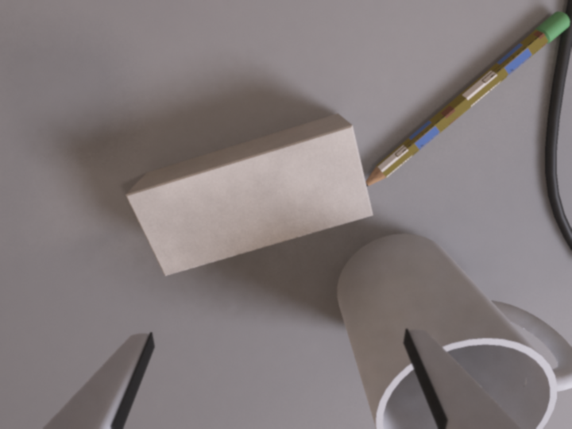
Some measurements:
Q: Find the depth of the box near (252, 195). A rough figure will do.
A: 0.19 m
Q: Find the depth of the mug near (456, 318). A rough figure will do.
A: 0.17 m
Q: Find the depth of the pencil near (471, 95). A rough figure will do.
A: 0.21 m
Q: Find the depth of the spot at pixel (78, 207). A rough figure will do.
A: 0.23 m
Q: Find the depth of the spot at pixel (384, 277). A rough figure will do.
A: 0.21 m
